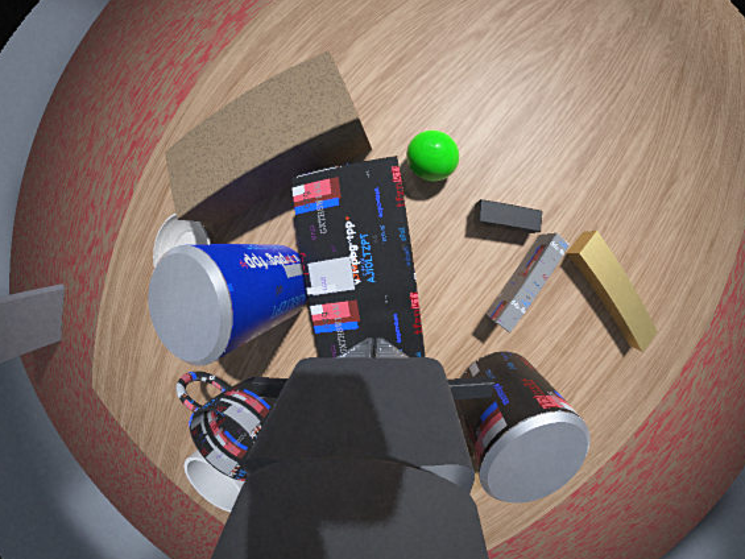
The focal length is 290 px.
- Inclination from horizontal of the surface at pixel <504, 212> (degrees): 0
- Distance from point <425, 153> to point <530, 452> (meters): 0.20
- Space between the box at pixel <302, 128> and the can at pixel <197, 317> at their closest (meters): 0.04
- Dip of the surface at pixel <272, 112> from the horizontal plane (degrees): 0
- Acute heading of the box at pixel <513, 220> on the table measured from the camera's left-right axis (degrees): 5
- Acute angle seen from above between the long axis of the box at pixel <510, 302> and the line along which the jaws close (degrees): 55
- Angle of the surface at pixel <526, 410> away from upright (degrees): 0
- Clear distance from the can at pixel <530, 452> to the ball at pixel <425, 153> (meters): 0.15
